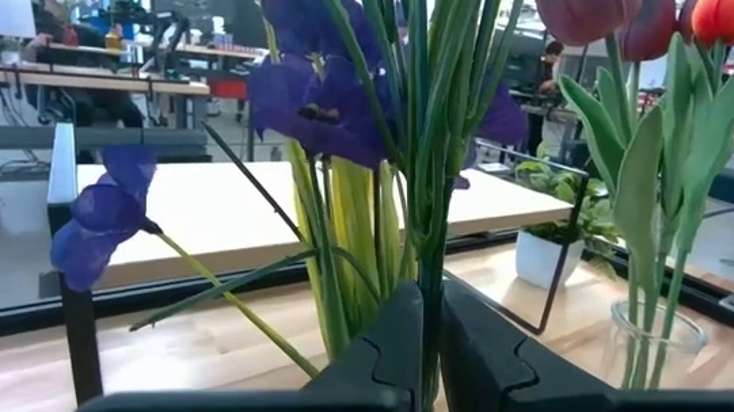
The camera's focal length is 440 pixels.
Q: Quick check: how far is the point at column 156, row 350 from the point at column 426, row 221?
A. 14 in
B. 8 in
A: A
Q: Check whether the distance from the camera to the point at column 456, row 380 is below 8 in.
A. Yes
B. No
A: A
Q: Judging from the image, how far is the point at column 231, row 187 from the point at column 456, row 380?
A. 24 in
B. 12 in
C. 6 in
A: B
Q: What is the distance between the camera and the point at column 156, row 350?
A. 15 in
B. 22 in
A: A
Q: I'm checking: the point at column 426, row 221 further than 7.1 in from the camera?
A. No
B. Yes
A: A
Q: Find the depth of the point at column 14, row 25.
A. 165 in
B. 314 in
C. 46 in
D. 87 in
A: D
